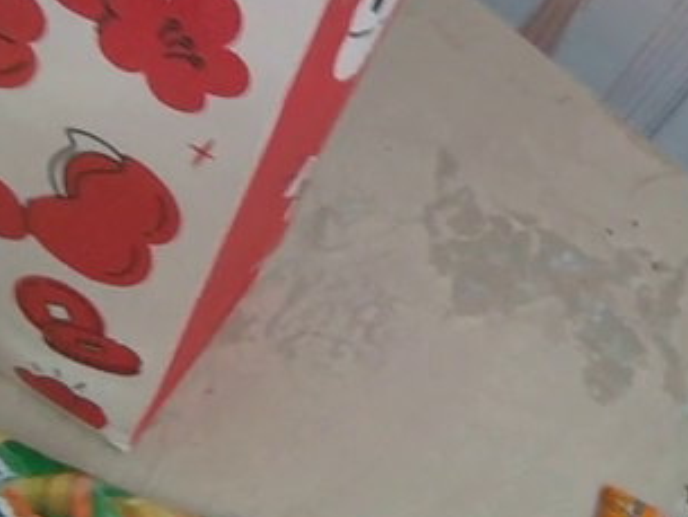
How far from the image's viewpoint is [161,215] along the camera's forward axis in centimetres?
25.2

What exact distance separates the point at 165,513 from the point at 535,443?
186mm

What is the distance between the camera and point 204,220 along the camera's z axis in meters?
0.25

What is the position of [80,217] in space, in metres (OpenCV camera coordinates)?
(-0.077, -0.012, 0.260)

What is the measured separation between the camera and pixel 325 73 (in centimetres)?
23.4

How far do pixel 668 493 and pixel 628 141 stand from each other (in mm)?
256

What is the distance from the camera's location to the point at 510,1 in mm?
693

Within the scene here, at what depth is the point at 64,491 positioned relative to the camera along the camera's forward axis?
1.054 ft

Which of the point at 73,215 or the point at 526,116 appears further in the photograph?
the point at 526,116

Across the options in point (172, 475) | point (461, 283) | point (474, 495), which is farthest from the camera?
point (461, 283)

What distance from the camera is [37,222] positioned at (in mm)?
267

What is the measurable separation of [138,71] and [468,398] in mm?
272

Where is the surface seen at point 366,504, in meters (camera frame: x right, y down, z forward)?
(0.010, 0.104, 0.385)

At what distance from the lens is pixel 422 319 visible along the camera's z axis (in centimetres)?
45.0

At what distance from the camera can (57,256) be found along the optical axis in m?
0.28

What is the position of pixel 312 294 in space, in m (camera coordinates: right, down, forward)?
(-0.015, 0.017, 0.437)

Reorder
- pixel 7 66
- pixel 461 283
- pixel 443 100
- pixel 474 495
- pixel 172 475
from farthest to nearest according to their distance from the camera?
1. pixel 443 100
2. pixel 461 283
3. pixel 474 495
4. pixel 172 475
5. pixel 7 66

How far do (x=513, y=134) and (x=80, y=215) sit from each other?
360 millimetres

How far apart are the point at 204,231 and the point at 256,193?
0.02 m

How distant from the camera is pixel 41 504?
12.32 inches

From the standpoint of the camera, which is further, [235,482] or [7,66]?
[235,482]

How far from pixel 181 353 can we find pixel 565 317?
24.3 centimetres

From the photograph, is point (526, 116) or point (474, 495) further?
point (526, 116)
